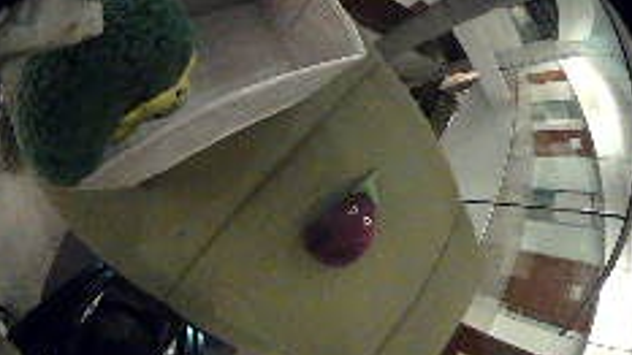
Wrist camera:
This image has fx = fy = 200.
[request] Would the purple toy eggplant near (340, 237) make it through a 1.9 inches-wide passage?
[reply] no
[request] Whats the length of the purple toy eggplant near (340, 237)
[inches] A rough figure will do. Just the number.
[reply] 5
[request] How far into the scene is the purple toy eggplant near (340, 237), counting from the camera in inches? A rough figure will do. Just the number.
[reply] 12
